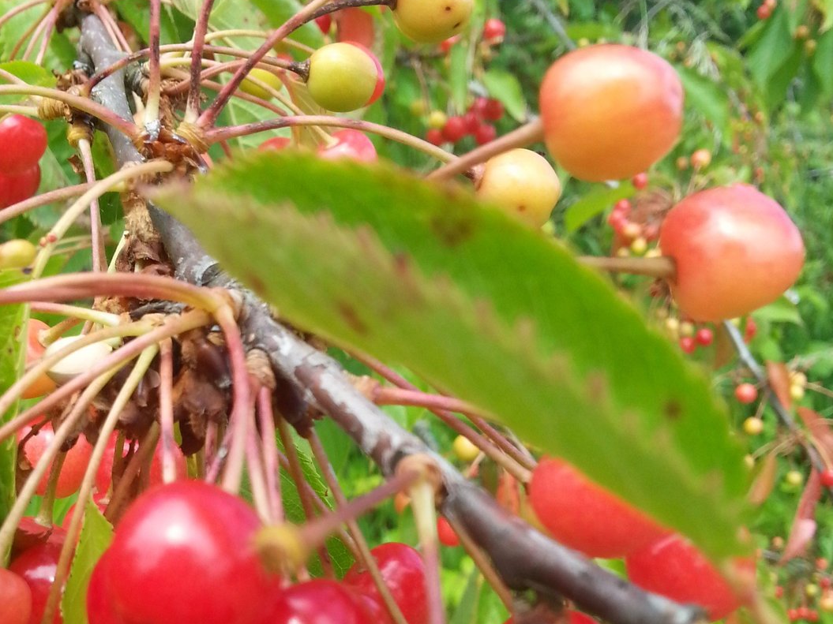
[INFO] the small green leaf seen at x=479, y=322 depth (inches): 4
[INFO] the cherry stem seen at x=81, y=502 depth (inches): 6
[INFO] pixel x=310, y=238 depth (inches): 4
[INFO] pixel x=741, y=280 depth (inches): 5
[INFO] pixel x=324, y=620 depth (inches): 5
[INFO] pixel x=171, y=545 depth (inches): 4
